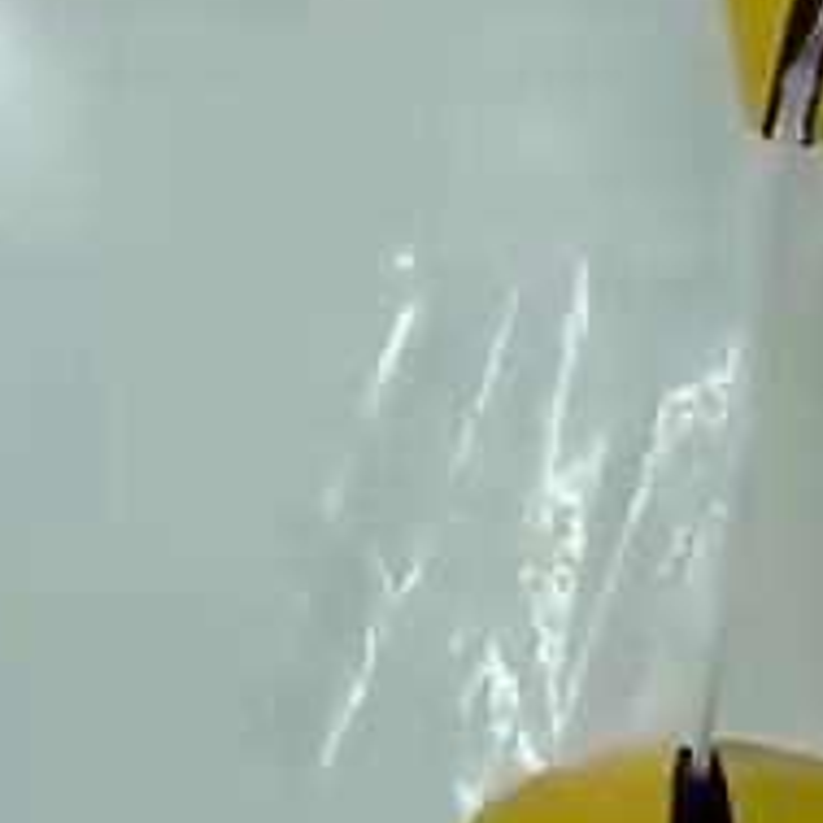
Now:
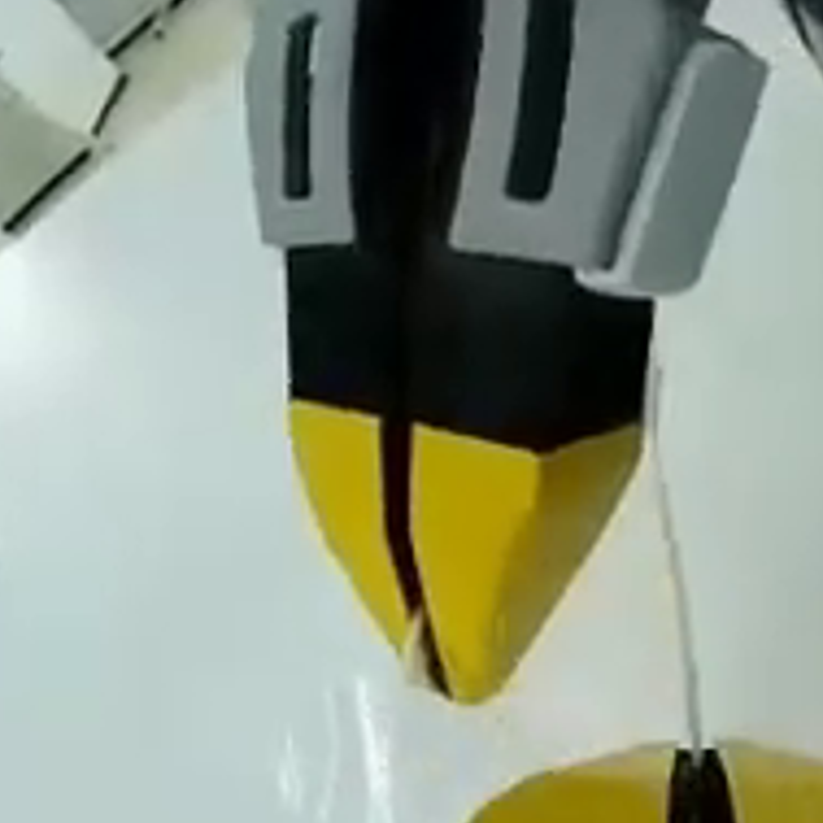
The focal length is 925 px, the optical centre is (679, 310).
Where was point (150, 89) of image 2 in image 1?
out of view
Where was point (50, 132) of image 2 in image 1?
out of view
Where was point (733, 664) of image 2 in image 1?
[802, 297]
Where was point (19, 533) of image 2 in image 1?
[11, 193]
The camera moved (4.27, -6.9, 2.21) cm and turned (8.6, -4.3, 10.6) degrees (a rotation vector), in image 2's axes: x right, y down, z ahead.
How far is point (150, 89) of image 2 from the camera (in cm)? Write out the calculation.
In image 1: out of view, so can't triangulate
Depth by eye ≈ 342.0 cm
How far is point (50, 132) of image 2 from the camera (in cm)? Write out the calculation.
In image 1: out of view, so can't triangulate
Depth by eye ≈ 315.2 cm
